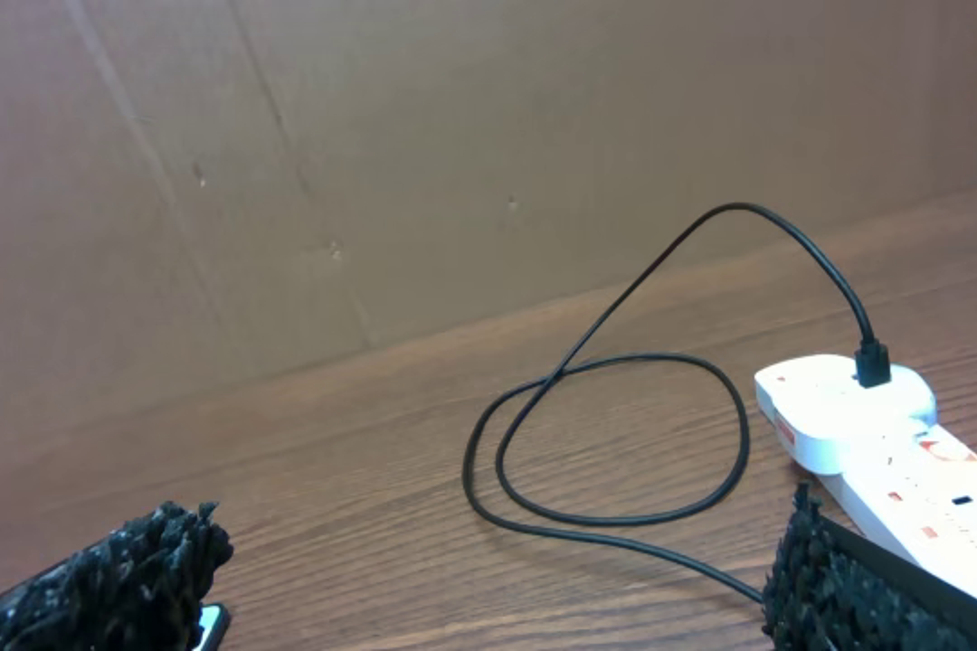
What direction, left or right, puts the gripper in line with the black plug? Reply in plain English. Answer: Going by the photo, right.
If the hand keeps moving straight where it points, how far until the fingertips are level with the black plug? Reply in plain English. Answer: 179 mm in the pointing direction.
